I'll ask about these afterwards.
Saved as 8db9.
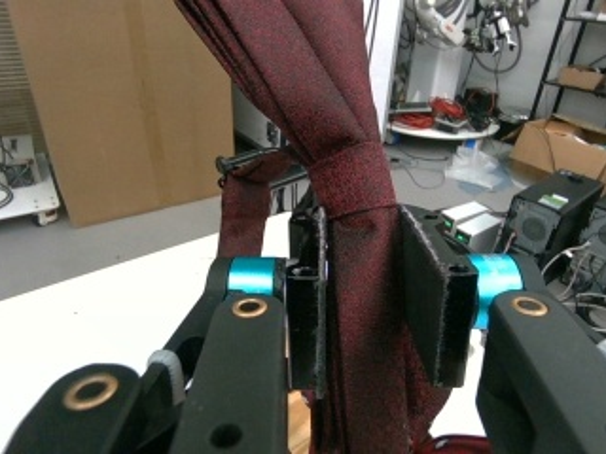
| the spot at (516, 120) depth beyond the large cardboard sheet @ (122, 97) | 1.12 m |
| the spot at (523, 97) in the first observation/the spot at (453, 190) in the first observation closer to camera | the spot at (453, 190) in the first observation |
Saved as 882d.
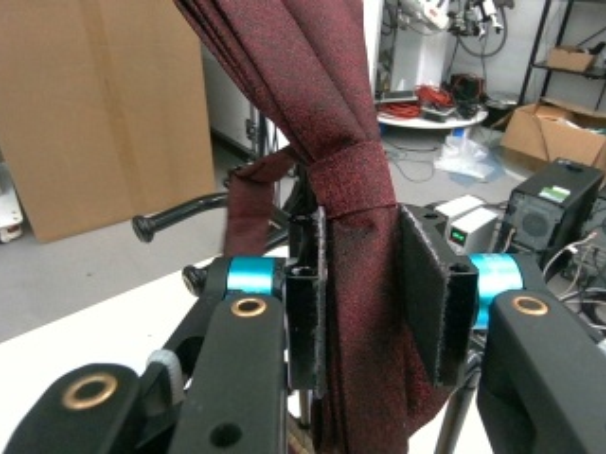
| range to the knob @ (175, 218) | 0.19 m |
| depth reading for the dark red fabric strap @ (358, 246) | 0.10 m |
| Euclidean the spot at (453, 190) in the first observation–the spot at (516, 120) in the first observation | 0.98 m |
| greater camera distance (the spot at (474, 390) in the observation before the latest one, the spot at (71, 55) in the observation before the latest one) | the spot at (71, 55) in the observation before the latest one |
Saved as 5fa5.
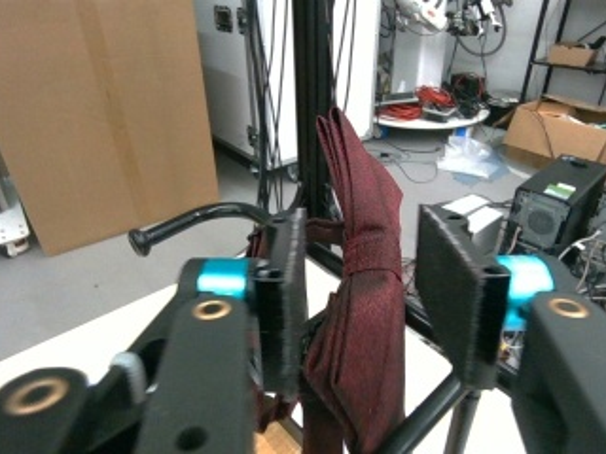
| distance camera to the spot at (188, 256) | 1.62 m |
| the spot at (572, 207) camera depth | 1.18 m |
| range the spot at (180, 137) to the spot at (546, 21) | 2.38 m |
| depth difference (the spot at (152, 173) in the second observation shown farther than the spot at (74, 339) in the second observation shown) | 1.36 m |
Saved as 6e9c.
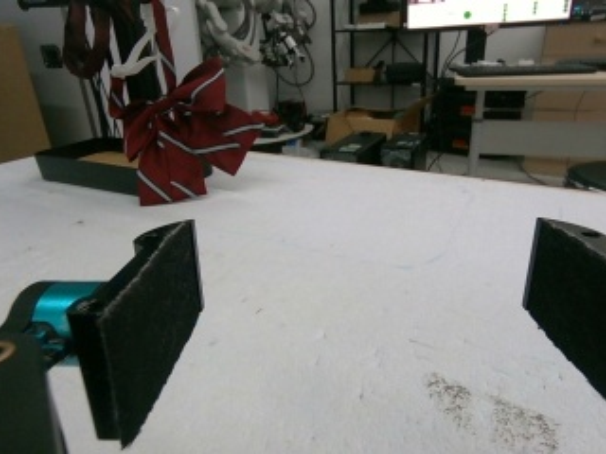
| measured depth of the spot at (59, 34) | 2.00 m |
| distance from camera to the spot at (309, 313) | 0.23 m |
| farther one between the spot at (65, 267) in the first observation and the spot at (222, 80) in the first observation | the spot at (222, 80) in the first observation |
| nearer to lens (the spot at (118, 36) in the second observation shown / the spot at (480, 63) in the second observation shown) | the spot at (118, 36) in the second observation shown |
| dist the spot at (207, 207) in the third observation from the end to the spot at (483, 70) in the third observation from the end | 3.24 m |
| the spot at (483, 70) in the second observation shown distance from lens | 2.91 m |
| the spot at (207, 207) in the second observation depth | 0.20 m |
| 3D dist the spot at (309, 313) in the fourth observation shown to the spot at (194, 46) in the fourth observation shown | 2.70 m |
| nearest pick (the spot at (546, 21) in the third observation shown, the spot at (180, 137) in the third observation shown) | the spot at (180, 137) in the third observation shown |
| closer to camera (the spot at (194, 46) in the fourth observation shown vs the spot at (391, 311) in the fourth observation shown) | the spot at (391, 311) in the fourth observation shown |
